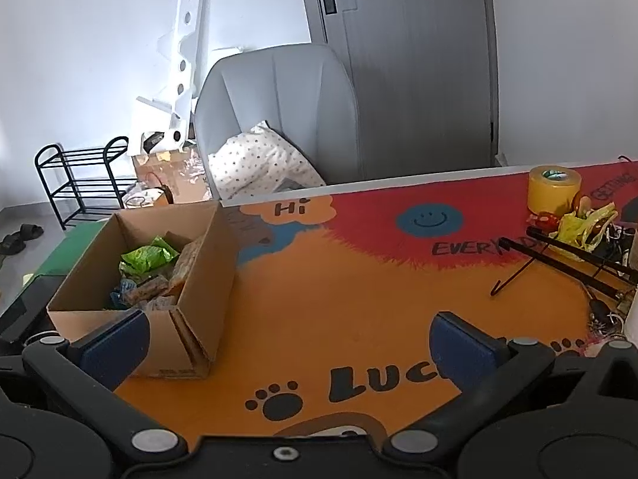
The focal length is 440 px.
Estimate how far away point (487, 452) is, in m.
0.05
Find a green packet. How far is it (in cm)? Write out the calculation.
Pixel: (159, 254)
Edges: (121, 272), (171, 246)
Span in the image = sqrt((171 - 121)^2 + (272 - 246)^2) = 56 px
Actual span ≈ 7.1 cm
Distance = focal length * actual span / span in the image = 440 * 7.1 / 56 = 55.8 cm
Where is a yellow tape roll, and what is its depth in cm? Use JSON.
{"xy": [554, 187], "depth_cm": 51.4}
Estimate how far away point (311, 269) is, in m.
0.56
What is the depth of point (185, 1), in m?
1.90
